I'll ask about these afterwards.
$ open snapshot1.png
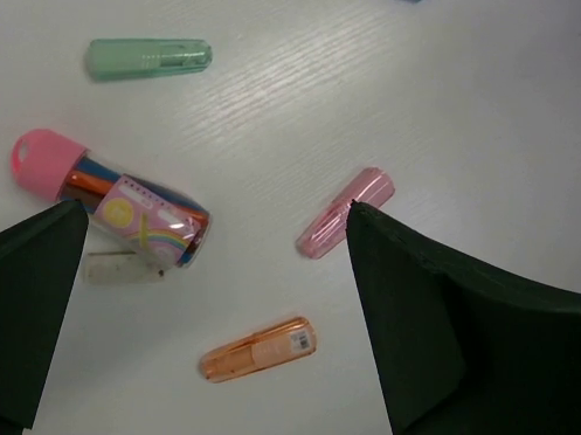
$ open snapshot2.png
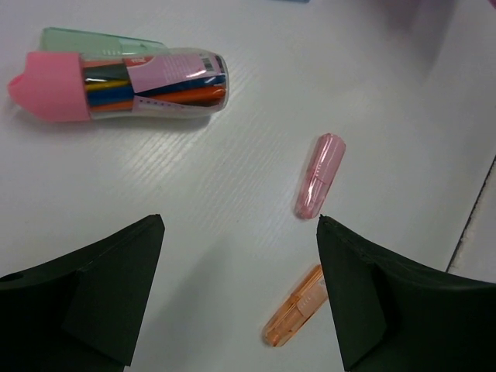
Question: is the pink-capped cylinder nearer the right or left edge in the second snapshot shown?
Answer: Right

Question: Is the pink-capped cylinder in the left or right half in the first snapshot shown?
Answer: Left

